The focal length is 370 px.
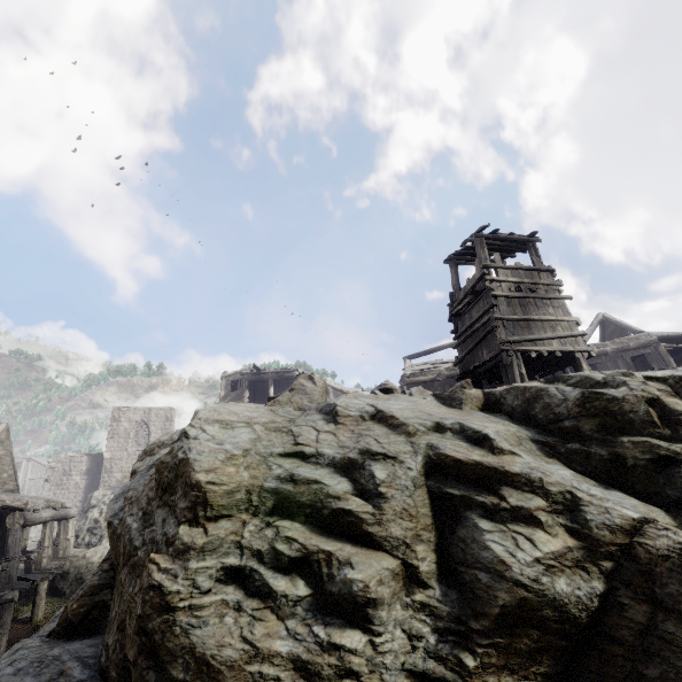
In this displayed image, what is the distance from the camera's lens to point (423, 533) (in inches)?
164

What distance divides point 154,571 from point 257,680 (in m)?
1.43

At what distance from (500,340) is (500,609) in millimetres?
11232

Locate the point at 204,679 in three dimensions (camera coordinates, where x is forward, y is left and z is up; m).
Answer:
(3.33, 1.23, -3.06)

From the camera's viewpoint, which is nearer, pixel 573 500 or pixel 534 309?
pixel 573 500

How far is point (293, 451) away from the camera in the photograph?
16.2ft

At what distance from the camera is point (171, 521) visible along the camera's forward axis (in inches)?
165

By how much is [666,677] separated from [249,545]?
4.32 m

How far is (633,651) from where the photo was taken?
12.3ft

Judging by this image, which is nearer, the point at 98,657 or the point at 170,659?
the point at 170,659

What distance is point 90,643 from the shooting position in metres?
5.26

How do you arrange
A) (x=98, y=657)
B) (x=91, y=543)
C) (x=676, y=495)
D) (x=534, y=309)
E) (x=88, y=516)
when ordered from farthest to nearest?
(x=88, y=516), (x=91, y=543), (x=534, y=309), (x=98, y=657), (x=676, y=495)

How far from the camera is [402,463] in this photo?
4501 mm

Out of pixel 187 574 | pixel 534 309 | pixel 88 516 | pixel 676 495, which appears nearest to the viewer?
pixel 187 574

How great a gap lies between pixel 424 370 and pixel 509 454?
21223 mm

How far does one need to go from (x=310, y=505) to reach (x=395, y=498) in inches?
38.6

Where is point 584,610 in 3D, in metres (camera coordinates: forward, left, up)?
(3.81, -2.51, -2.77)

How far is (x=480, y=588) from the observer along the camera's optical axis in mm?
3769

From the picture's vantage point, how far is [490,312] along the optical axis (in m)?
14.3

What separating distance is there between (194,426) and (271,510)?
1596 millimetres

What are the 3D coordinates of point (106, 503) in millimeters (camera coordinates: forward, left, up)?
(24633, 15740, -10935)

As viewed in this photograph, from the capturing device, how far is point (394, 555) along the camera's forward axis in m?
3.95

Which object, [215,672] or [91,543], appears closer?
[215,672]
